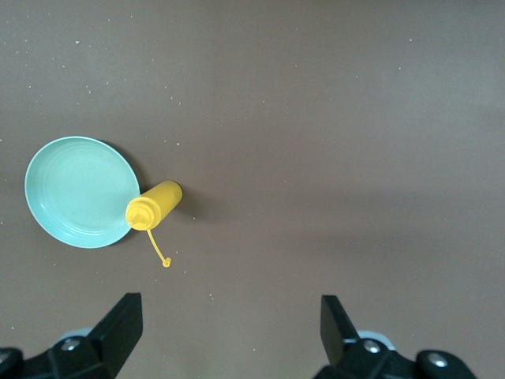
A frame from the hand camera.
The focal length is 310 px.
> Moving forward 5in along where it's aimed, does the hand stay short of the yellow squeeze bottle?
Yes
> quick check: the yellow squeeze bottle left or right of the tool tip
For the yellow squeeze bottle, it's left.
